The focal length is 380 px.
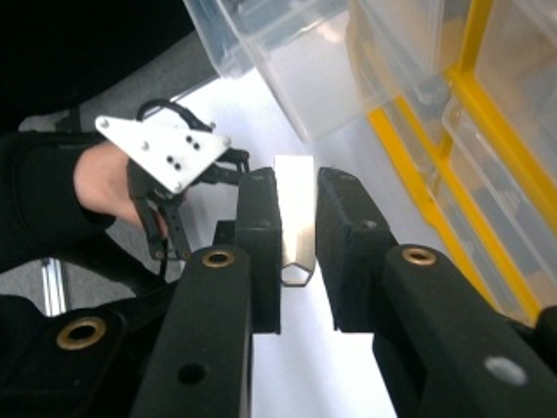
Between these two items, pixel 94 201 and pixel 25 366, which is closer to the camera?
pixel 25 366

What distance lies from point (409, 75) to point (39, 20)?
121.9cm

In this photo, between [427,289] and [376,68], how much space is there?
13.1cm

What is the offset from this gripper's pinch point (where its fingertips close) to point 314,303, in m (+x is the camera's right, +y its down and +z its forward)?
(0.029, 0.088, 0.266)

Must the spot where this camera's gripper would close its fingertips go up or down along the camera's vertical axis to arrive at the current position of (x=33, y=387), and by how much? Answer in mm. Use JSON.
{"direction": "down", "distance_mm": 16}

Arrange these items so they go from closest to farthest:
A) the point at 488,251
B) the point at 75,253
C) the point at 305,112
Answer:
1. the point at 305,112
2. the point at 488,251
3. the point at 75,253

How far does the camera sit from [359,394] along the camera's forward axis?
34.2 centimetres

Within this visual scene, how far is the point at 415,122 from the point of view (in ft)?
0.90

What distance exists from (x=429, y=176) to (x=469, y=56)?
127mm

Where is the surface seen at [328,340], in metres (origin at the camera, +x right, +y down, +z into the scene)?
(0.047, 0.126, 0.364)

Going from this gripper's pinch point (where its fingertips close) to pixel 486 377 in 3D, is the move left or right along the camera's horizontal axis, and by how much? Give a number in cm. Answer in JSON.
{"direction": "right", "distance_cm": 2.0}

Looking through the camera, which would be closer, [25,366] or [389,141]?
[25,366]

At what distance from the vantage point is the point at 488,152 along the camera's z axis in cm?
18.1

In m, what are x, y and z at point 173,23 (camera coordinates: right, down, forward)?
(-0.347, -0.611, 1.232)

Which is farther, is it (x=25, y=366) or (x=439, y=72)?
(x=439, y=72)

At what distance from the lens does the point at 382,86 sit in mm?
180

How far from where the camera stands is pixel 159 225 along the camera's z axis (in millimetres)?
319

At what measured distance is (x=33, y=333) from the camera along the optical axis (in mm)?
372

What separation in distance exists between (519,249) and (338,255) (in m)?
0.18

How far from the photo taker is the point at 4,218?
337mm

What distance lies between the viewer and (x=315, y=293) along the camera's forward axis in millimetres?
381

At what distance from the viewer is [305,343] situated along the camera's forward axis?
369 millimetres

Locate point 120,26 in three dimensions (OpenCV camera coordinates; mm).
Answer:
(-494, -570, 1166)

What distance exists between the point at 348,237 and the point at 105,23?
4.309 feet

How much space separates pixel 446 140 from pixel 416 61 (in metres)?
0.08

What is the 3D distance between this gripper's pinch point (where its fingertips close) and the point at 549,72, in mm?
101

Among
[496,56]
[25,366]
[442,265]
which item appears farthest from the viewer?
[496,56]
